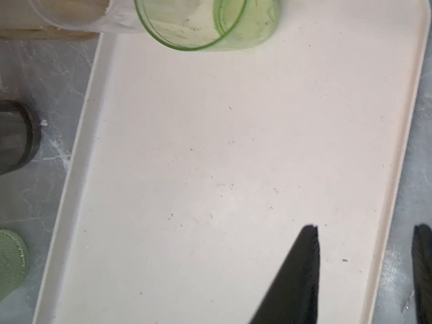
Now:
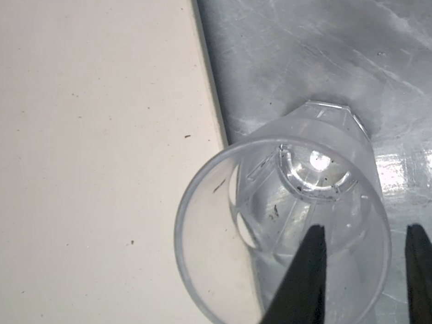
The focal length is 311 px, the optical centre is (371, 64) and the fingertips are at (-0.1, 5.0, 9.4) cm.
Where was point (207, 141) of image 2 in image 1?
[359, 270]
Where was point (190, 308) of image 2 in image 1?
out of view
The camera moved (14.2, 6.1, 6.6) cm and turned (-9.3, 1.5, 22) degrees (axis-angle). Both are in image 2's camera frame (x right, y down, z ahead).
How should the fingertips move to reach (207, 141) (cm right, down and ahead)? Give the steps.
In image 1: (359, 270)
Lens distortion: small
Corrected for the turn = (359, 270) rotated by (9.3, -1.5, -22) degrees = (415, 197)
Shift in x = 415 - 207 = 208 px
Pixels from centre = 415 - 371 = 44 px
Depth = (focal length * move right - pixels from centre * move ahead) / shift = (311 * 14.2 - 44 * 6.6) / 208 = (4416.2 - 290.4) / 208 = 4125.8 / 208 = 19.8 cm
Right of the camera ≈ -10.4 cm
Down from the camera ≈ 4.6 cm
From the fingertips = (right, down, depth) - fingertips = (-10.4, 4.6, 19.8) - (-0.1, 5.0, 9.4) = (-10.3, -0.4, 10.4) cm
If I closed now, would that point be between the fingertips? no
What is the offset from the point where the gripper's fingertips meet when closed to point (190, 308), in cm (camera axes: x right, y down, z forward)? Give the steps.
In image 1: out of view, so can't triangulate
Depth by eye ≈ 22.0 cm
Right of the camera ≈ -12.8 cm
Down from the camera ≈ 16.2 cm
From the fingertips = (right, down, depth) - fingertips = (-12.8, 16.2, 22.0) - (-0.1, 5.0, 9.4) = (-12.7, 11.2, 12.6) cm
If I closed now, would that point be between the fingertips? no
